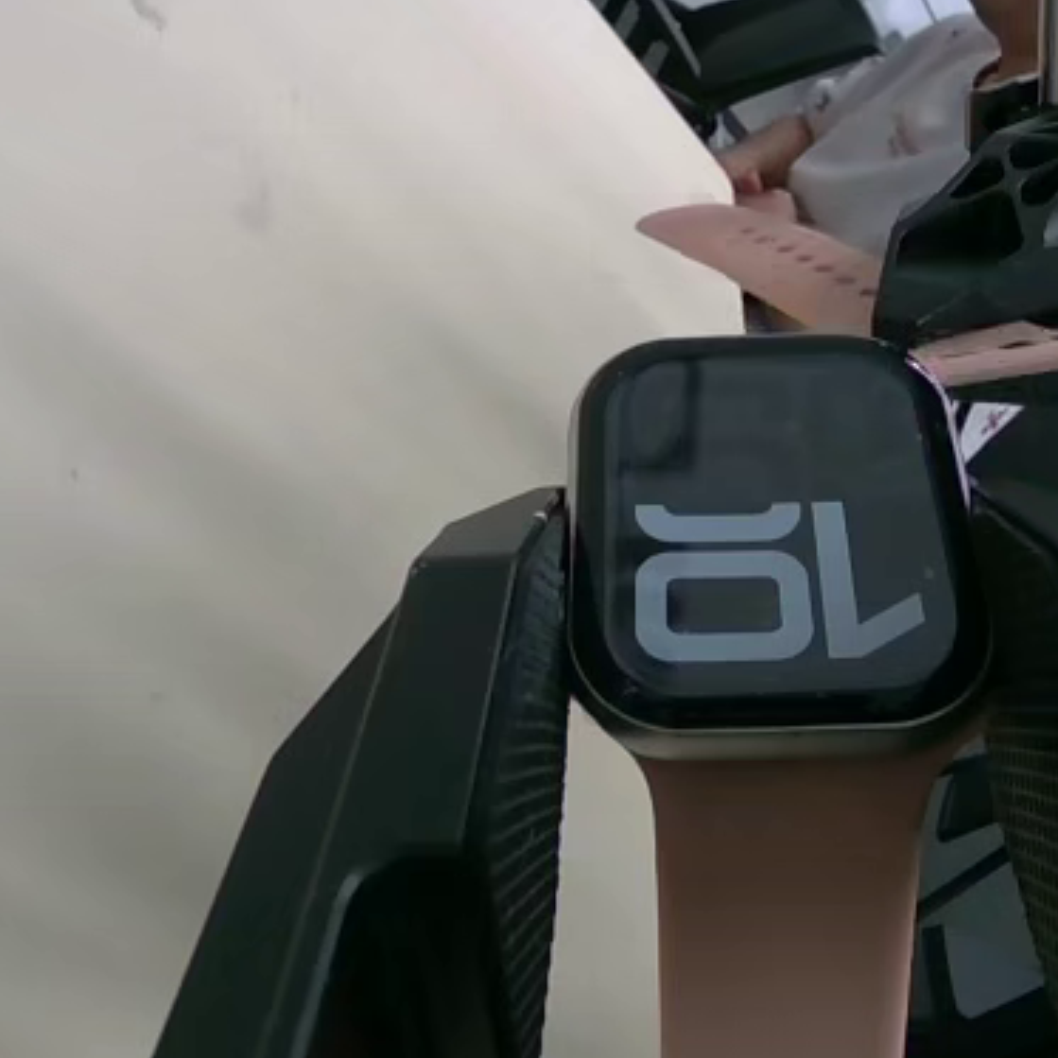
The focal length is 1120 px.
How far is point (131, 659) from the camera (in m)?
0.162
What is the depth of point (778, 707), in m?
0.085
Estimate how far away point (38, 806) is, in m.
0.138
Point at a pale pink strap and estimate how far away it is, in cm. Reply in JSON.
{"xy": [784, 858], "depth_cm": 9.2}
